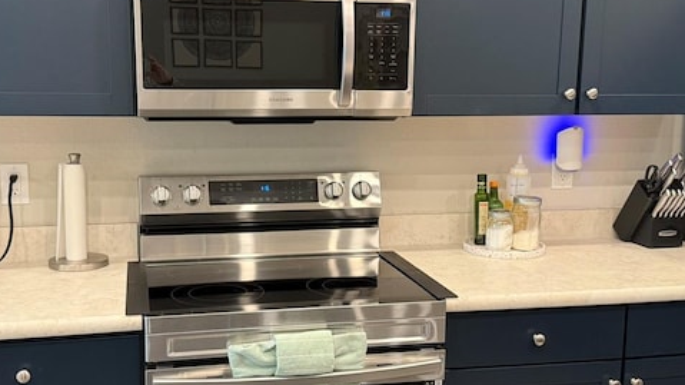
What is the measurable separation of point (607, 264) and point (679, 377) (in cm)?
37

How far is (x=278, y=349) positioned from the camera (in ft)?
5.60

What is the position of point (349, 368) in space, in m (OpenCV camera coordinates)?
(0.02, 0.41, 1.78)

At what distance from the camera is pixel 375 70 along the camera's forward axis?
2018 mm

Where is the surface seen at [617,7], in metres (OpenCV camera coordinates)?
(0.78, -0.53, 2.21)

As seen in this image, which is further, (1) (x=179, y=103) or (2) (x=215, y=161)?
(2) (x=215, y=161)

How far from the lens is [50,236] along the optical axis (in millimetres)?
2206

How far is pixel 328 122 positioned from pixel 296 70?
0.42 metres

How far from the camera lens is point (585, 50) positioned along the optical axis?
2.20 metres

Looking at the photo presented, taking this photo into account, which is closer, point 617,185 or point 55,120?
point 55,120

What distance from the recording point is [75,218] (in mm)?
2089

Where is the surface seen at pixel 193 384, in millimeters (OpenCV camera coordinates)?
(-334, 430, 1693)

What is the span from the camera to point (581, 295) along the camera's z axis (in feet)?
6.51

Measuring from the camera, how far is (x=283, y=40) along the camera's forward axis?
195 cm

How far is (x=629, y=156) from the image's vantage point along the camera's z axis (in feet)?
8.62

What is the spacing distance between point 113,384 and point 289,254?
0.70 meters

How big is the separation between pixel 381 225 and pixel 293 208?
0.33 m

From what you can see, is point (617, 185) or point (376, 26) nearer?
point (376, 26)

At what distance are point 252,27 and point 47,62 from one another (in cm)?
52

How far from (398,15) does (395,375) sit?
924 millimetres

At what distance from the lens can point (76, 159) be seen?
2097 millimetres
